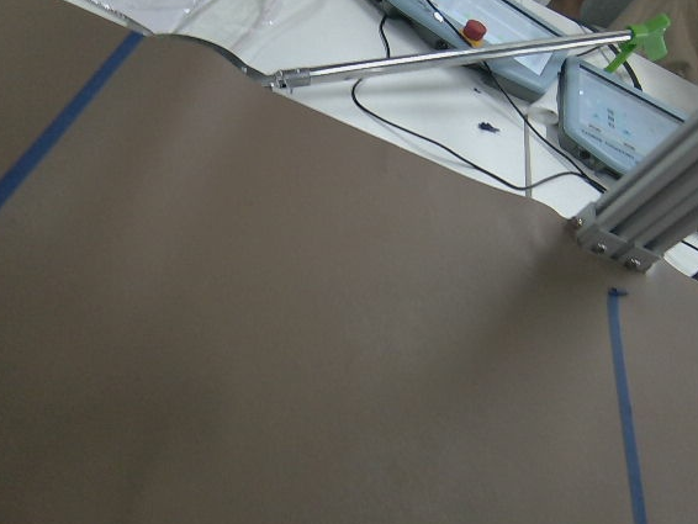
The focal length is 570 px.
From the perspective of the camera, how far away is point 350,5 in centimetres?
76.5

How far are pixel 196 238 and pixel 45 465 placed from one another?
0.465ft

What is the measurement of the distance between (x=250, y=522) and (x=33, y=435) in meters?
0.10

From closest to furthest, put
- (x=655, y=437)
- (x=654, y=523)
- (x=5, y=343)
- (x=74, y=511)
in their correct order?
1. (x=74, y=511)
2. (x=5, y=343)
3. (x=654, y=523)
4. (x=655, y=437)

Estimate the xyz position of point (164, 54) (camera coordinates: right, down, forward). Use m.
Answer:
(-0.132, -0.148, 0.410)

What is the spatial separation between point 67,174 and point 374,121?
384mm

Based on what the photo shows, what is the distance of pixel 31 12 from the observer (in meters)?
0.38

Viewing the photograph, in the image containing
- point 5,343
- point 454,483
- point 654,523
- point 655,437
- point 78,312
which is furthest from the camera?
point 655,437

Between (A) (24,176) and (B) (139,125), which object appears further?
(B) (139,125)

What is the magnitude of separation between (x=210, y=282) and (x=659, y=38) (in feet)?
2.82

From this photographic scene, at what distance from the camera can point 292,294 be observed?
0.33 m

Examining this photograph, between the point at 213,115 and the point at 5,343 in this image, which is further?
the point at 213,115

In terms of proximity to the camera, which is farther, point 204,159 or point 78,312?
point 204,159

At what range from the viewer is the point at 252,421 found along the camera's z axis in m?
0.28

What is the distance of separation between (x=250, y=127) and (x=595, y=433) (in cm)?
30.2

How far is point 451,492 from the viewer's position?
0.979 feet

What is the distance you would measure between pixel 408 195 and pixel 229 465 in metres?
0.23

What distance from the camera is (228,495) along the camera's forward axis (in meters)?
0.26

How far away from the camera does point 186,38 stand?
0.58 m

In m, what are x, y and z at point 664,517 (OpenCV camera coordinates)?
(0.187, 0.152, 0.341)

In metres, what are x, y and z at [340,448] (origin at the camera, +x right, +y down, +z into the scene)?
(-0.004, 0.094, 0.289)

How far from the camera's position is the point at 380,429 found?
30.3 cm

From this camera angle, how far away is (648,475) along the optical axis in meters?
0.35
